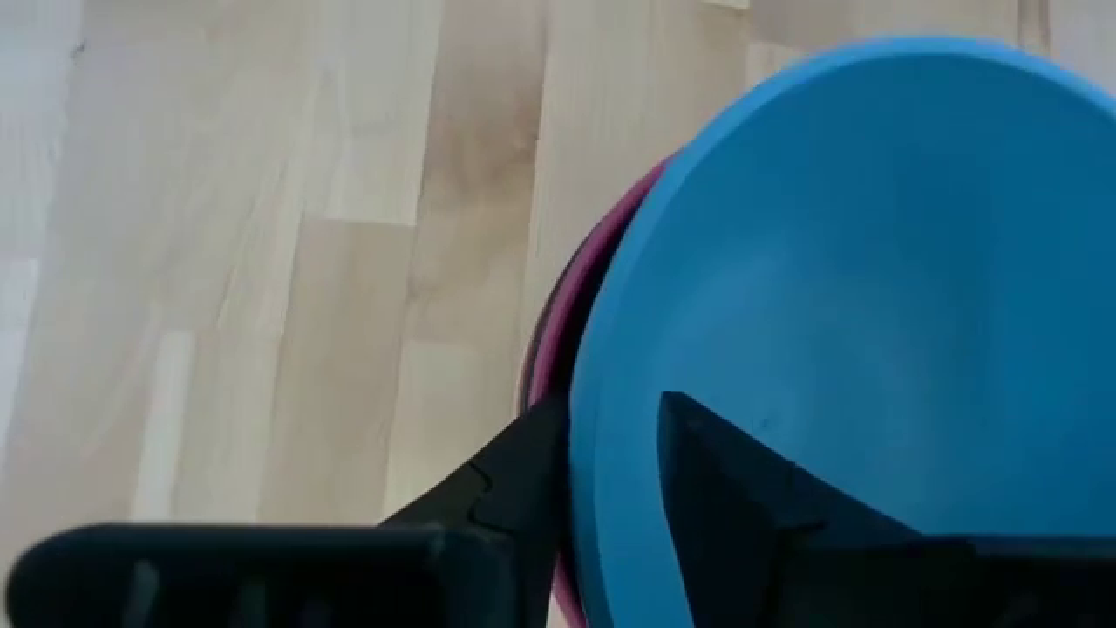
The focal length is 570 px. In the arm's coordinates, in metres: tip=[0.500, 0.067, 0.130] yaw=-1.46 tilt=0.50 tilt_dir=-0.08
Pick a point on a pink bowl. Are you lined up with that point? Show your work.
Pink bowl: at (567, 311)
Where the gripper would land: (557, 410)
Offset right in the image ≈ -0.009 m
Offset up in the image ≈ 0.022 m
Image right, in the arm's axes = (cos(yaw), sin(yaw)) = (cos(-1.46), sin(-1.46)) = (0.111, -0.994)
Image up, in the arm's axes = (-sin(yaw), cos(yaw)) = (0.994, 0.111)
Move = offset right · image right + offset up · image up = -0.009 · (0.111, -0.994) + 0.022 · (0.994, 0.111) = (0.021, 0.011) m
Target = tip + move = (0.500, 0.067) + (0.021, 0.011) = (0.521, 0.078) m
Distance to move = √(0.021² + 0.011²) = 0.024 m
Lined up (within 0.02 m)? 0.024 ≥ 0.02, so no
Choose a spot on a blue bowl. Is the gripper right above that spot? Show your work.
Blue bowl: at (858, 288)
Where the gripper would land: (557, 410)
Offset right in the image ≈ 0.074 m
Offset up in the image ≈ 0.034 m
Image right, in the arm's axes = (cos(yaw), sin(yaw)) = (cos(-1.46), sin(-1.46)) = (0.111, -0.994)
Image up, in the arm's axes = (-sin(yaw), cos(yaw)) = (0.994, 0.111)
Move = offset right · image right + offset up · image up = 0.074 · (0.111, -0.994) + 0.034 · (0.994, 0.111) = (0.042, -0.070) m
Target = tip + move = (0.500, 0.067) + (0.042, -0.070) = (0.542, -0.003) m
Distance to move = √(0.042² + (-0.070)²) = 0.082 m
Lined up (within 0.02 m)? 0.082 ≥ 0.02, so no
